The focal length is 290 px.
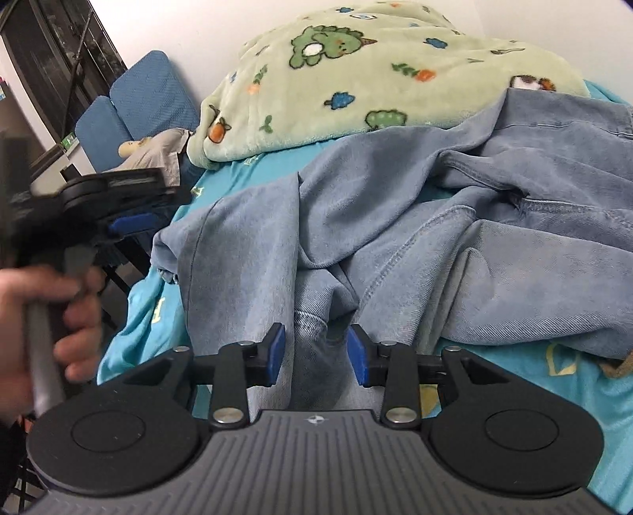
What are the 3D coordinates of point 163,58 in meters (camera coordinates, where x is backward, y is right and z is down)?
(-0.861, -0.621, -0.799)

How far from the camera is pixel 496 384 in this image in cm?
6.1

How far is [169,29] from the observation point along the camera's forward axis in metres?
0.814

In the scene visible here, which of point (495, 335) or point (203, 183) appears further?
point (203, 183)

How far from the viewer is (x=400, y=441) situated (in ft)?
0.158

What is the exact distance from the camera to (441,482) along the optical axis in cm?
3.6

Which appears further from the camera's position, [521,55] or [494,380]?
[521,55]

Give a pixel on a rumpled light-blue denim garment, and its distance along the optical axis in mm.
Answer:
[455,238], 176 mm

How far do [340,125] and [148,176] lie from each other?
0.373 m

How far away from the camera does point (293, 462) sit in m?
0.043

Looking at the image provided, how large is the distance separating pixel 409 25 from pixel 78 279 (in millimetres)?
796

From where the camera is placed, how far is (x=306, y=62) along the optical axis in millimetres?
520

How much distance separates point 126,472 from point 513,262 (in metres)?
0.227

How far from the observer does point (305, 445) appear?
0.158ft

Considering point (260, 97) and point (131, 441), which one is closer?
point (131, 441)

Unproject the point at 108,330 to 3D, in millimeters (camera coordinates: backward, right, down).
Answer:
(-1136, -1024, 356)

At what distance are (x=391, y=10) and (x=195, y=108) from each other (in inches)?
32.67

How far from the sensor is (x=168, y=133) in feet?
2.849
